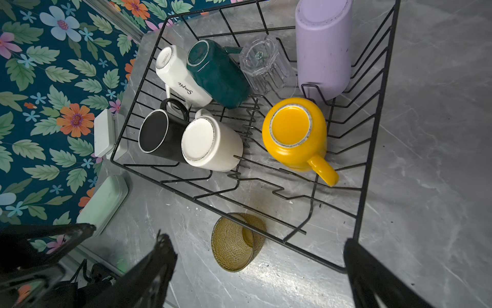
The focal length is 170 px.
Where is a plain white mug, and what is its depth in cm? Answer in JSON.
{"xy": [211, 141], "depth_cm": 27.1}
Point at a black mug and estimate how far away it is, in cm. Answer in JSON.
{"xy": [163, 127], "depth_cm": 30.6}
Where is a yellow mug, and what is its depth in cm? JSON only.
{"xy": [294, 124], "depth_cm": 20.2}
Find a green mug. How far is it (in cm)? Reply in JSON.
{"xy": [216, 72], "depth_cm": 28.7}
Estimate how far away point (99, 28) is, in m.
0.62
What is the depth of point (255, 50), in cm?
27.0
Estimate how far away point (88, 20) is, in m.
0.59
